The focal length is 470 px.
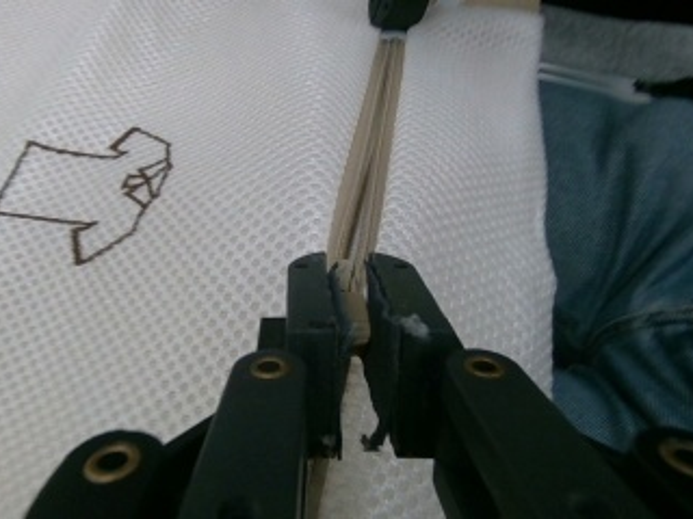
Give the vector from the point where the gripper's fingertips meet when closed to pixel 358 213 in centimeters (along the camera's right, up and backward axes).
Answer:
(0.3, 2.4, -5.2)

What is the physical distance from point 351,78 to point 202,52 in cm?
7.3

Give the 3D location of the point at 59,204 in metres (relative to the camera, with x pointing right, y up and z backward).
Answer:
(-0.108, 0.021, -0.168)

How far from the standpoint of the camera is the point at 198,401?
125 millimetres

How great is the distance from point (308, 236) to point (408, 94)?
84mm

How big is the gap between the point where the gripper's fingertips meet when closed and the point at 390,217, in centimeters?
5.6

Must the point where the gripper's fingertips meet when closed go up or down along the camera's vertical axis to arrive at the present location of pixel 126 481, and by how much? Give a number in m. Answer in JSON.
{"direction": "down", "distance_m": 0.018}

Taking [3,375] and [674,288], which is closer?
[3,375]

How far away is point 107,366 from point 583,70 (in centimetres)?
134.2

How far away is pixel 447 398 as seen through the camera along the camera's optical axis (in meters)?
0.071

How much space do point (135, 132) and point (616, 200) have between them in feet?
0.838

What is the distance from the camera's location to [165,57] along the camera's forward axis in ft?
0.697

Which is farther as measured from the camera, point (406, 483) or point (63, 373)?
point (63, 373)

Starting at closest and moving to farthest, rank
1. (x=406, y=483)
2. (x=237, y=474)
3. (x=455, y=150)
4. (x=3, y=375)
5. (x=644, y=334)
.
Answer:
(x=237, y=474) → (x=406, y=483) → (x=3, y=375) → (x=455, y=150) → (x=644, y=334)

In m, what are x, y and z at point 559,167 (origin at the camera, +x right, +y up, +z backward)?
(0.126, 0.055, -0.290)

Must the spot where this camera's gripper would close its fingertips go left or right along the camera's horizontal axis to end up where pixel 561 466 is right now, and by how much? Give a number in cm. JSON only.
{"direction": "right", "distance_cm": 2.3}

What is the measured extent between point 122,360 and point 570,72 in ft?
4.280

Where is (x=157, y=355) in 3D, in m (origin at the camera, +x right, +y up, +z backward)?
(-0.060, -0.031, -0.144)

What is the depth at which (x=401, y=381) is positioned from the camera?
0.079m

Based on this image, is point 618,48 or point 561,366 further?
point 618,48

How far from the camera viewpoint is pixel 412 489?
112 mm

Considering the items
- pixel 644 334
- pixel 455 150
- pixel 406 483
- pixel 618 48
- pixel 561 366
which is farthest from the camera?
pixel 618 48

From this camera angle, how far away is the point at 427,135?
0.187 m

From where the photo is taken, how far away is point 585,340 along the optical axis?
0.918 feet

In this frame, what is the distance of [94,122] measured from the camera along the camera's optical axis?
18.9 cm

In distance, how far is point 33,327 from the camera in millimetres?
145

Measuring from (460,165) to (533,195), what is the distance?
3.0 centimetres
